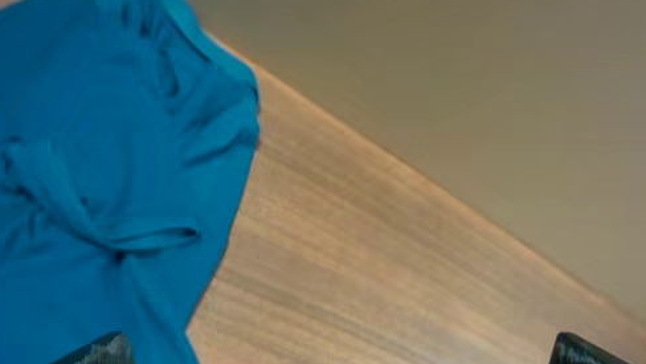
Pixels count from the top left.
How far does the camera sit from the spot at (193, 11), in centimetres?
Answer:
The depth is 47.3 centimetres.
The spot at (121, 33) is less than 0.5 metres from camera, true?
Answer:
yes
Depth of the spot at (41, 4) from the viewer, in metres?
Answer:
That's 0.403 metres.
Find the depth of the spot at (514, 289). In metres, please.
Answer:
0.536 metres from the camera.
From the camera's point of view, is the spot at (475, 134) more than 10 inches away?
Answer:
yes
